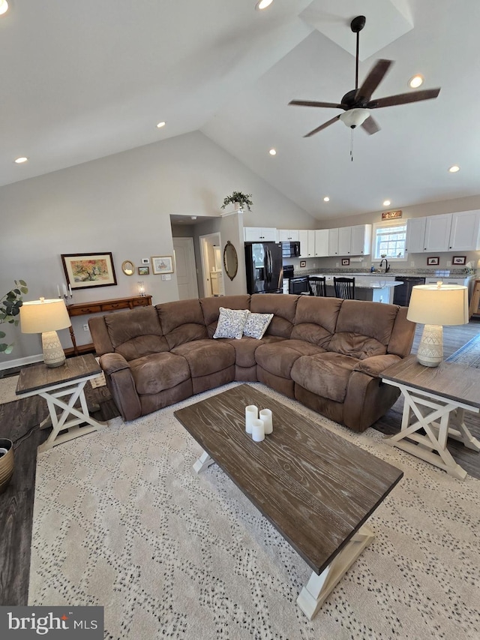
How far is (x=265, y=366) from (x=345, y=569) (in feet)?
6.03

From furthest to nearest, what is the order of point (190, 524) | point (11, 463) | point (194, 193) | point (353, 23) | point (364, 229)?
point (364, 229), point (194, 193), point (353, 23), point (11, 463), point (190, 524)

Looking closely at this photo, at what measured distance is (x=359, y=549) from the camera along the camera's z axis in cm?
135

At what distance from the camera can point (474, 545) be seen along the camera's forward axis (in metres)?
1.38

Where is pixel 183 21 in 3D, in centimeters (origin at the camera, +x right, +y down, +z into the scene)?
(-40, -210, 188)

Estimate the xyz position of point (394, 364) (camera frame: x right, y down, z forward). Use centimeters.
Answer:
(125, 36, 216)

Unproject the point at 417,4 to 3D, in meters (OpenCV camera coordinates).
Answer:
(1.65, -2.92, 2.48)

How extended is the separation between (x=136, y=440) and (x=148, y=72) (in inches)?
124

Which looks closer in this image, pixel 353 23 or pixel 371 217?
pixel 353 23

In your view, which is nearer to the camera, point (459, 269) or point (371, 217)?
point (459, 269)

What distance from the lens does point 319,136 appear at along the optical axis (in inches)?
182

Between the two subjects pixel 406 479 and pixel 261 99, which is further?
pixel 261 99

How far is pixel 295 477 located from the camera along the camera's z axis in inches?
51.9

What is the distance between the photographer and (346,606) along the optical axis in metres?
1.16

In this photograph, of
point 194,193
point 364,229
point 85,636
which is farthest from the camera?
point 364,229

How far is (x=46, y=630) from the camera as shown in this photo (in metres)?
1.09

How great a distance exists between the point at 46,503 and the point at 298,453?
5.50 feet

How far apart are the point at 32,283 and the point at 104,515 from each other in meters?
3.92

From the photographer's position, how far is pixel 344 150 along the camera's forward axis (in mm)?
4793

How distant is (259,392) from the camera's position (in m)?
2.15

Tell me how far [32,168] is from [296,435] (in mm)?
4422

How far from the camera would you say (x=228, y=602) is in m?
1.20

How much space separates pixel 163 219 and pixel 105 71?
3305mm
